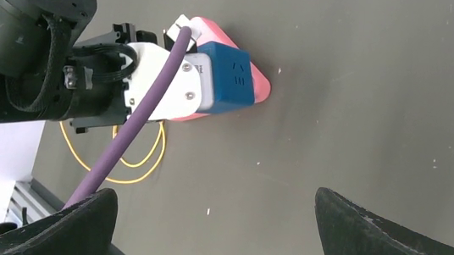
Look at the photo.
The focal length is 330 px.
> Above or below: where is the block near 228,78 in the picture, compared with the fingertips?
Above.
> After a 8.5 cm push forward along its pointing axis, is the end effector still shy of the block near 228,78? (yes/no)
Yes.
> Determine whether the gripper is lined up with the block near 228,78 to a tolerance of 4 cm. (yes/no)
No.
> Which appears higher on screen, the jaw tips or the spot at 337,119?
The spot at 337,119.
